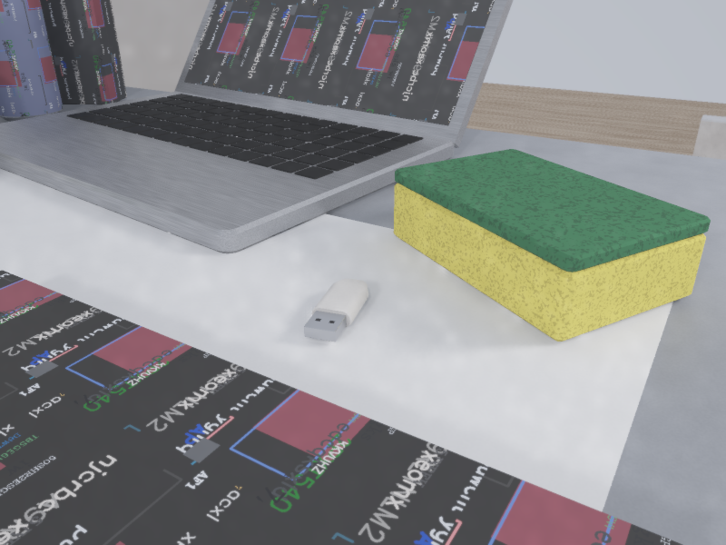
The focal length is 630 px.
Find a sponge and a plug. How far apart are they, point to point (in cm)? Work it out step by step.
Sponge: at (549, 238), depth ≈ 22.1 cm
Plug: at (337, 310), depth ≈ 23.0 cm
Difference across the image ≈ 7.9 cm
Depth difference = 23.0 - 22.1 = 0.9 cm
Distance = sqrt(difference across the image^2 + depth difference^2) = sqrt(7.9^2 + 0.9^2) = 8.0 cm
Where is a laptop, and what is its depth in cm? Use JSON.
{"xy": [273, 116], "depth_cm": 48.9}
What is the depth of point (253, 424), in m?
0.16
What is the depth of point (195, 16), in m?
3.36
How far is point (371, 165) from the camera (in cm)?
37.4
